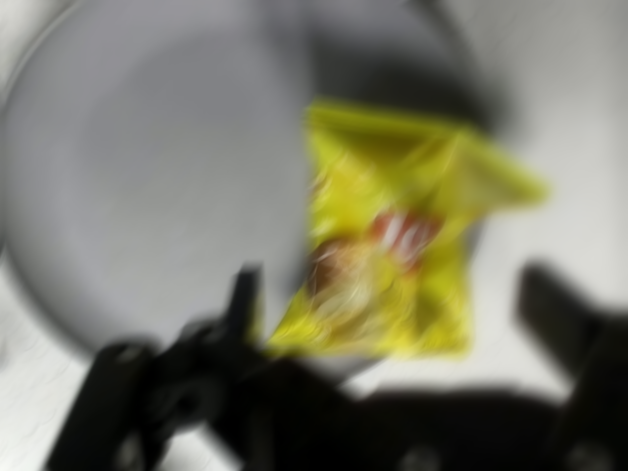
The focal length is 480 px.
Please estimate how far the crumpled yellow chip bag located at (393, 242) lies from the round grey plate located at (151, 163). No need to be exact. About 13 cm.
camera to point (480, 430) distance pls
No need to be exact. About 8 cm.
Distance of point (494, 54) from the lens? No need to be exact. About 25 cm.
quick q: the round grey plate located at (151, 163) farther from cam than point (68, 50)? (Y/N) Y.
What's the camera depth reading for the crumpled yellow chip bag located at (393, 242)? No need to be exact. About 22 cm.
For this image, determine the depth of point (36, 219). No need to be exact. About 24 cm.
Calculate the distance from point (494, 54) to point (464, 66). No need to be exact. About 3 cm.
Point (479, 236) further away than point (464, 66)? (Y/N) Y.
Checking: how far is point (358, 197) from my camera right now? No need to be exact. About 22 cm.
